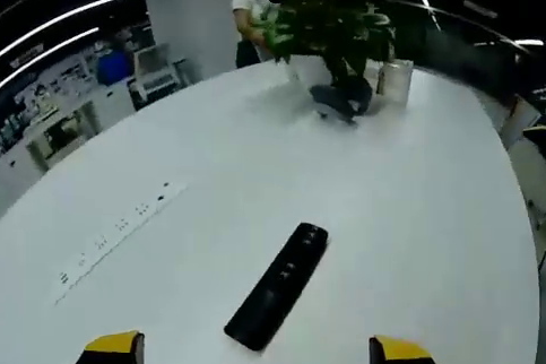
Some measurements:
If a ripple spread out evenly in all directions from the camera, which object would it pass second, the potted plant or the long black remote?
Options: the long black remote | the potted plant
the potted plant

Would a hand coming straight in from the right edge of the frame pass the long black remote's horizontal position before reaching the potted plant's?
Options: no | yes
no

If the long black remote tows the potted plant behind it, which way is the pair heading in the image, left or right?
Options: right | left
left

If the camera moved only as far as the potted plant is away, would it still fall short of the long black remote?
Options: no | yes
no

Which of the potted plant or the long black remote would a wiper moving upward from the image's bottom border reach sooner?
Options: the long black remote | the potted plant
the long black remote

